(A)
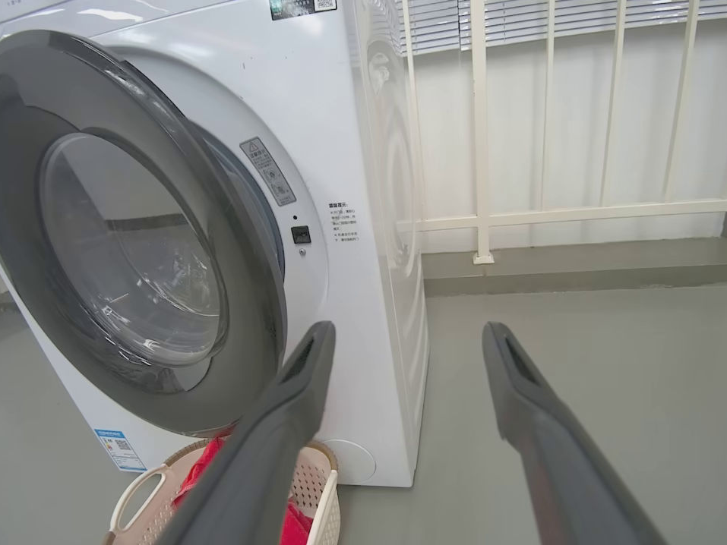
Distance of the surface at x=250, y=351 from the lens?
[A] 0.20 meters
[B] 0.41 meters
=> B
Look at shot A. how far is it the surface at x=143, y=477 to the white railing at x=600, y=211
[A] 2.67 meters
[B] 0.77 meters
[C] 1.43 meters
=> C
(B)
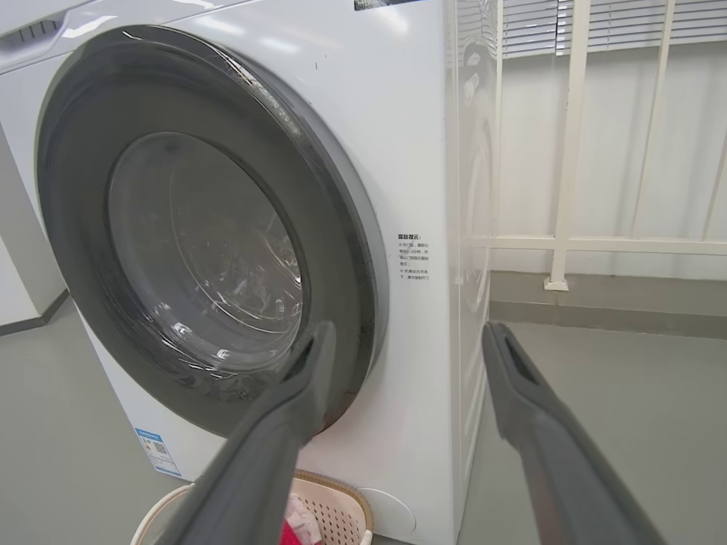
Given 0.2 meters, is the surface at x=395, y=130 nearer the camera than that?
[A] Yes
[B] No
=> B
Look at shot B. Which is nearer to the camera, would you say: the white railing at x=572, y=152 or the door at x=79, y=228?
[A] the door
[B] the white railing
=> A
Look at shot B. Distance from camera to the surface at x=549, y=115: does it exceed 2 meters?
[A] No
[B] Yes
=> A
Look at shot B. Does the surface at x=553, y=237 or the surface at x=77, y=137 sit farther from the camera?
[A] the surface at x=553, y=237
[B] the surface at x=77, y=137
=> A
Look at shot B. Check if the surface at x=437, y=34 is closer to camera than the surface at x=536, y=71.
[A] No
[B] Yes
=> B
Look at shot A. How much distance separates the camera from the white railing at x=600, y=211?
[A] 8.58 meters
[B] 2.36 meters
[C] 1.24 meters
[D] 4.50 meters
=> C
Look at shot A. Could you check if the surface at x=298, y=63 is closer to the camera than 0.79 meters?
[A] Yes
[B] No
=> A
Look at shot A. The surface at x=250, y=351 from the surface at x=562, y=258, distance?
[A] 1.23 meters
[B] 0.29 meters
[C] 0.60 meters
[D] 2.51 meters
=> A
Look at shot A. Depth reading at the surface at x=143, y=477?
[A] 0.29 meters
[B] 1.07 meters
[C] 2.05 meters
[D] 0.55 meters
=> D
